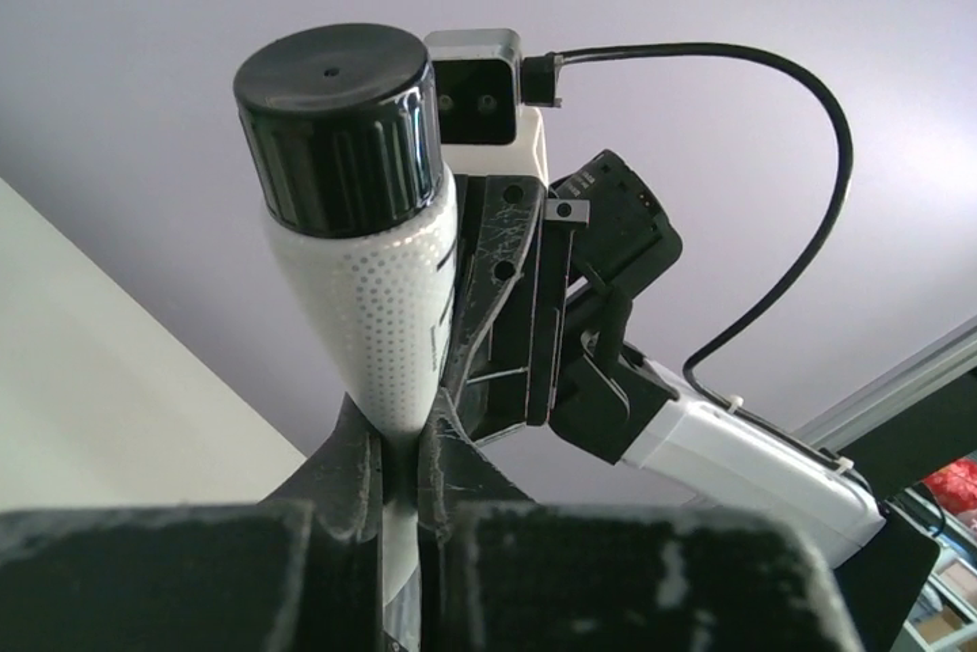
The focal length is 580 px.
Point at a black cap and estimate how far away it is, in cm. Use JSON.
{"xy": [334, 88], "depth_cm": 6.7}
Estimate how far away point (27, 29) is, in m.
0.602
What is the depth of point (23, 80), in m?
0.619
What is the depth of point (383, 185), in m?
0.072
